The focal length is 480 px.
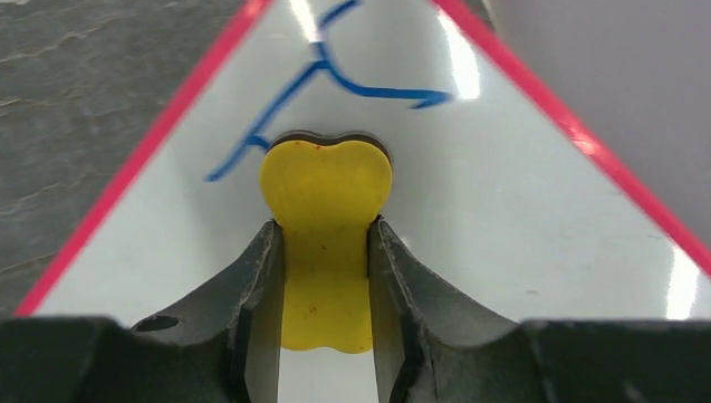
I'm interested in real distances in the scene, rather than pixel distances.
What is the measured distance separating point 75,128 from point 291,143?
21.8 cm

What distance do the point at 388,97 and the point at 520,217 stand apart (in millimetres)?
58

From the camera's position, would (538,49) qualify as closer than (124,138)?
No

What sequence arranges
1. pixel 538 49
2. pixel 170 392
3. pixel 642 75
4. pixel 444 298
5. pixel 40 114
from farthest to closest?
pixel 538 49 > pixel 642 75 > pixel 40 114 > pixel 444 298 > pixel 170 392

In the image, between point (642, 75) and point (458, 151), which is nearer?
point (458, 151)

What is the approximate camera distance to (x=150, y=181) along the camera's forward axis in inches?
5.89

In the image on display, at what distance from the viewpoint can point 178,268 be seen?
0.520ft

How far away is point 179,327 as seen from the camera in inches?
2.75

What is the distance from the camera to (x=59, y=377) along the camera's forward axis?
0.032 metres

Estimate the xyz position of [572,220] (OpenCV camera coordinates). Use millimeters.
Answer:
(69, 6, 157)

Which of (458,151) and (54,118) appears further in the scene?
(54,118)

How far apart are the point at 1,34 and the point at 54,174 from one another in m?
0.092

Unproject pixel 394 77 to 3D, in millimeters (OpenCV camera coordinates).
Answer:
(11, -36, 140)

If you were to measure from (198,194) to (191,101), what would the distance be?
29 millimetres

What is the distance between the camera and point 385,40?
136mm

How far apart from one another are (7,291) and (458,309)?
276mm

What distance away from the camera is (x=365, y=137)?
0.137 meters

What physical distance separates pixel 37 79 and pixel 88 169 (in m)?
0.063

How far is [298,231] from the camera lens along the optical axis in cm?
13.7

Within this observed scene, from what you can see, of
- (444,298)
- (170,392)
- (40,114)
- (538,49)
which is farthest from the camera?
(538,49)

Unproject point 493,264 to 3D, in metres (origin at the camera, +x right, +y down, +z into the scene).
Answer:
(0.046, 0.021, 0.164)

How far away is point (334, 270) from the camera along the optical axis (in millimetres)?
141

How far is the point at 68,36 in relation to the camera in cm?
28.9
